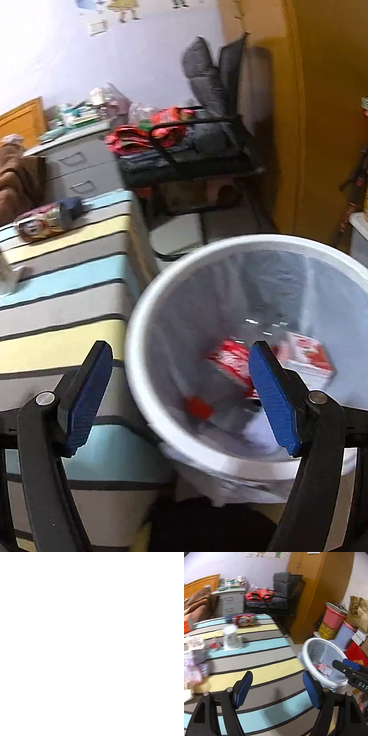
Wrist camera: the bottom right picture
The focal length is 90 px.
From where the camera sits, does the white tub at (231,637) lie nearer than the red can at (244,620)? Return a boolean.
true
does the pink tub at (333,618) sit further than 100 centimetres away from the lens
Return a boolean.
false
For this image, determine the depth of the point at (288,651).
Roughly 28.0 centimetres from the viewpoint.
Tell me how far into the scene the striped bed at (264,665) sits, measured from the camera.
It's roughly 22.3 centimetres from the lens.
